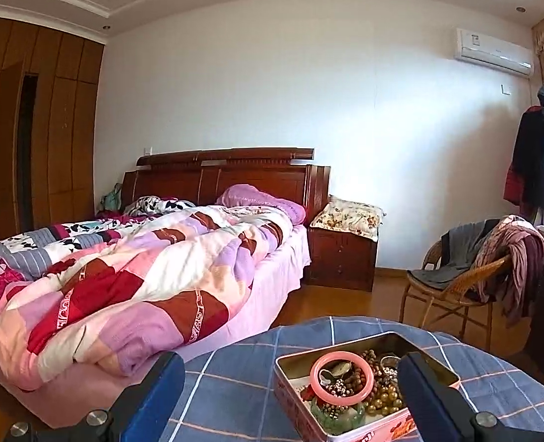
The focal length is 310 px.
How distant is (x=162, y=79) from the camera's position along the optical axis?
2901 millimetres

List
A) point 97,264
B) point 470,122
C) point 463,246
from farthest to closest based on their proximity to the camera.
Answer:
1. point 470,122
2. point 463,246
3. point 97,264

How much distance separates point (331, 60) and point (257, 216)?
1.65 meters

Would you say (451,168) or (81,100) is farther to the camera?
(81,100)

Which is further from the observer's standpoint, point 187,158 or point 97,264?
point 187,158

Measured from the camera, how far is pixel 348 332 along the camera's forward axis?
47.7cm

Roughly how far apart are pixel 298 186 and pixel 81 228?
1667mm

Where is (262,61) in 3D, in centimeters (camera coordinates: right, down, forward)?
(-10.7, -151.7, 260.5)

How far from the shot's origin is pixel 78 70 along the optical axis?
2.73 m

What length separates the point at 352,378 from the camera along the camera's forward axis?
33.1 cm

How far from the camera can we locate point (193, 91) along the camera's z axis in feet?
9.26

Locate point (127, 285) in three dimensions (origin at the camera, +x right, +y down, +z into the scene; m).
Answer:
(-0.445, 0.183, 0.845)

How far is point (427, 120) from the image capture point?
2294mm

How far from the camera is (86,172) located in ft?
10.38

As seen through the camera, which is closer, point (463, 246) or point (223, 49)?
point (463, 246)

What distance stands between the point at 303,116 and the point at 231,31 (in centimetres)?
122.6

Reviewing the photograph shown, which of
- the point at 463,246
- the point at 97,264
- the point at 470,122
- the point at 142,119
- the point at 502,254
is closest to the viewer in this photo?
the point at 97,264

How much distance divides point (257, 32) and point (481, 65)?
2105 mm

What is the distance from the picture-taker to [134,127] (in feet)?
10.05

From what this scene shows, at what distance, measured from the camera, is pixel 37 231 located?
1459mm

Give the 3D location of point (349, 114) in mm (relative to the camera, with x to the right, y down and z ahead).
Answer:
(646, -936, 2472)

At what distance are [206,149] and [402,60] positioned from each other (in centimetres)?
199.0

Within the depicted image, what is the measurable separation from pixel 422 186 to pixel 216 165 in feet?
5.94
